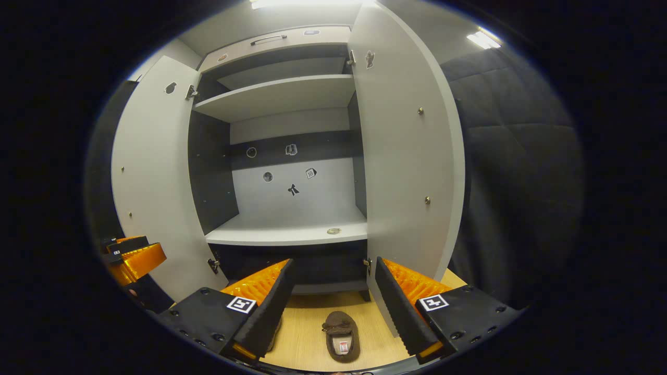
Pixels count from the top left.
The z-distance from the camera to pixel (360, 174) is five hundred one millimetres.
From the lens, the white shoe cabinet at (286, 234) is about three hundred eighty-eight millimetres away.
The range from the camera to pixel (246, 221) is five hundred fourteen millimetres.
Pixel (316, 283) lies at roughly four hundred twenty-two millimetres from the camera.
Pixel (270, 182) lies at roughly six hundred eleven millimetres from the camera.
